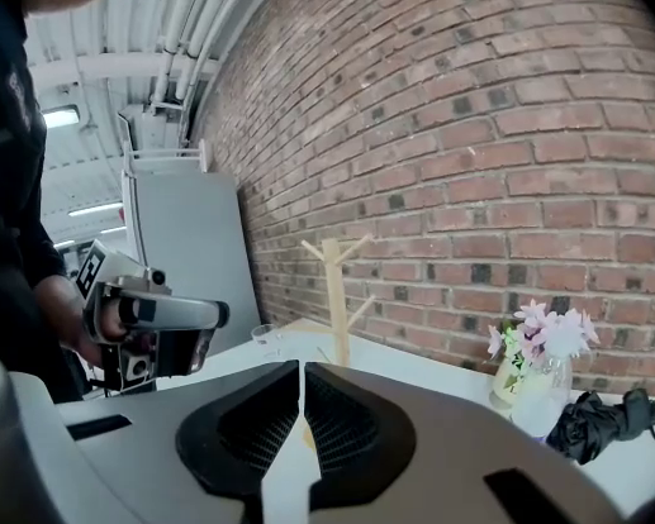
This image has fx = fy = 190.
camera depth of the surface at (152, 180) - 609 mm
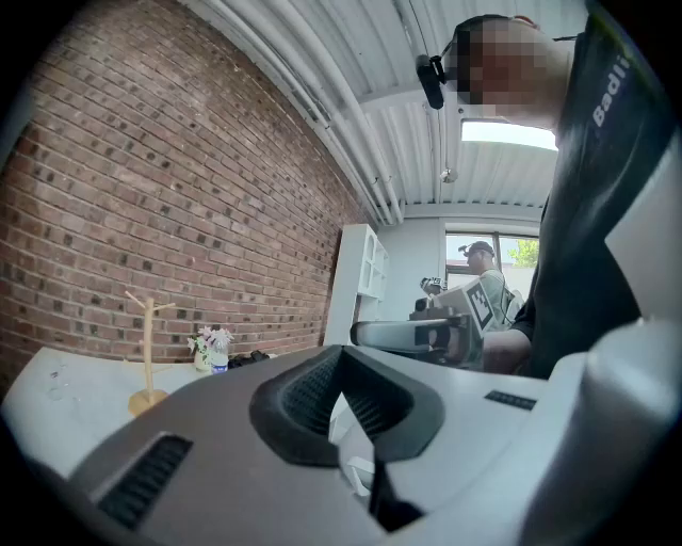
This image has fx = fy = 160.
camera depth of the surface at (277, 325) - 1030 mm
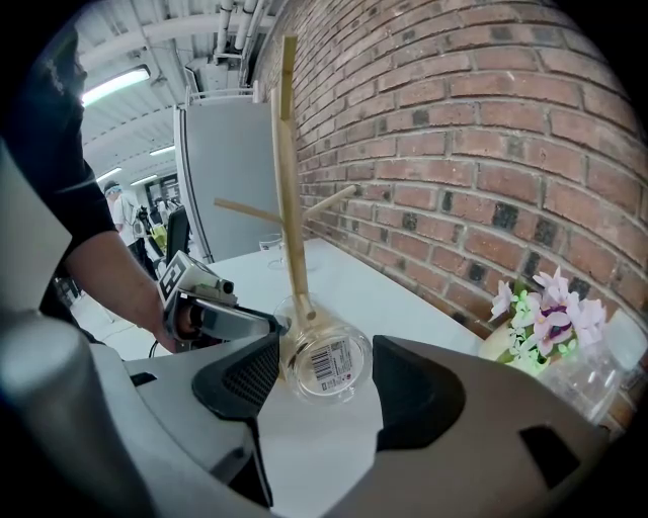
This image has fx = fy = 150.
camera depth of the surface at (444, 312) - 300 mm
